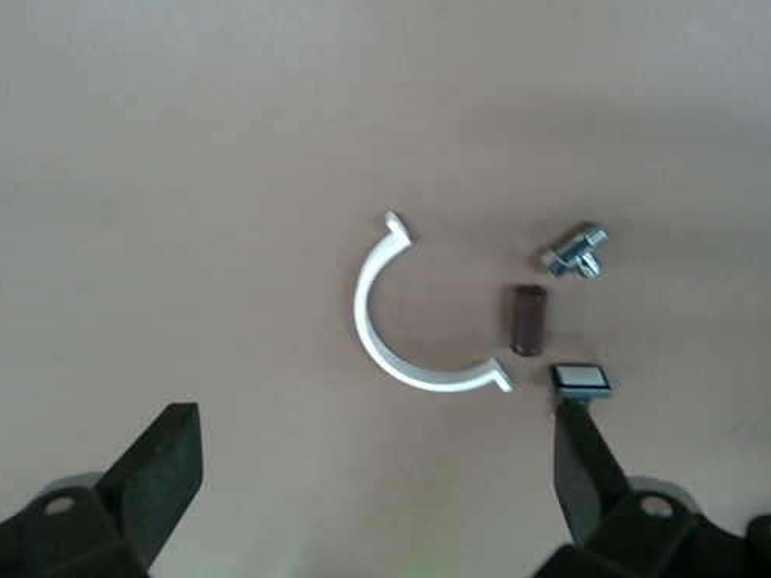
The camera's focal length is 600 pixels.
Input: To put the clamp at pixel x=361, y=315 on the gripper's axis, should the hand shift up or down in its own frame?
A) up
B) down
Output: B
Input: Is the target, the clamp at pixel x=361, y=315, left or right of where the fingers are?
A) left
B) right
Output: A
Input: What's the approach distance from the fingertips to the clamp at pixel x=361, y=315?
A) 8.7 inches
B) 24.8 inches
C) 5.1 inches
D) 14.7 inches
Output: D
